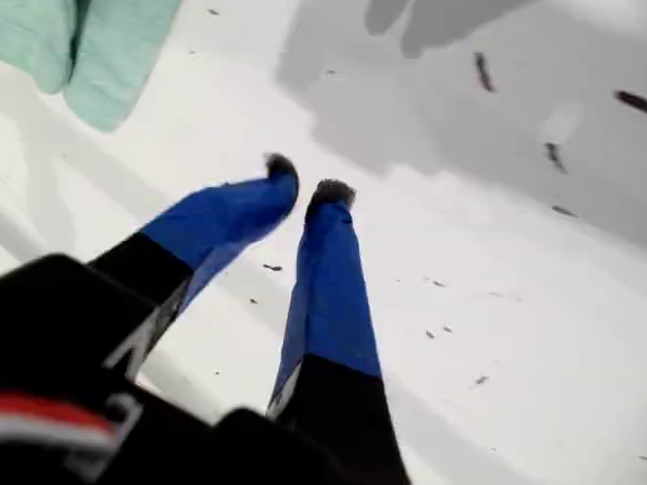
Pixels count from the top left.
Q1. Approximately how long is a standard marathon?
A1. About 42.2 kilometres.

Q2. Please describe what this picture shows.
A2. The fingers of a gripper, partly wrapped in blue, are held above a white surface scattered with small dark fragments, with a pale green object at the upper left.

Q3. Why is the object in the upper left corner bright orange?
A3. It is pale green, not orange.

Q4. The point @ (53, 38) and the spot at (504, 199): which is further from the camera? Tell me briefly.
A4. The more distant is the point @ (53, 38).

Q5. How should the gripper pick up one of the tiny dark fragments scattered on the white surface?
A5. It should align its fingertips on either side of the fragment and close them slowly and gently.

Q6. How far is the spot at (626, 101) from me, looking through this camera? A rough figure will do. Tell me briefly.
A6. It's 165 millimetres away.

